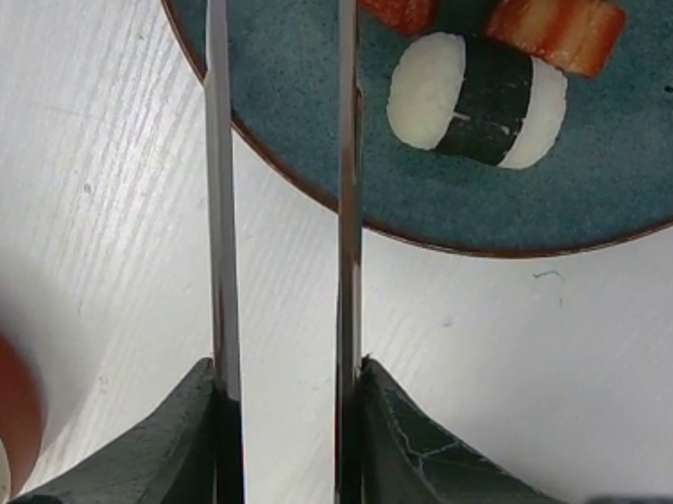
How much is the width of the food at pixel x=475, y=99? Use millimetres. Format: JSON
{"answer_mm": 31}
Tell me the distance between the blue plate at pixel x=630, y=170 and the food at pixel x=475, y=99. Use millimetres. Format: JSON
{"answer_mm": 61}
i need the depth for the food at pixel x=475, y=99
Use millimetres. Format: JSON
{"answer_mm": 185}
If I'm looking through this camera, how far away is the blue plate? Use millimetres. Format: JSON
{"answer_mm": 210}
How long is the food at pixel x=475, y=99, measured along its longest visible side? Use millimetres. Format: JSON
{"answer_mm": 47}
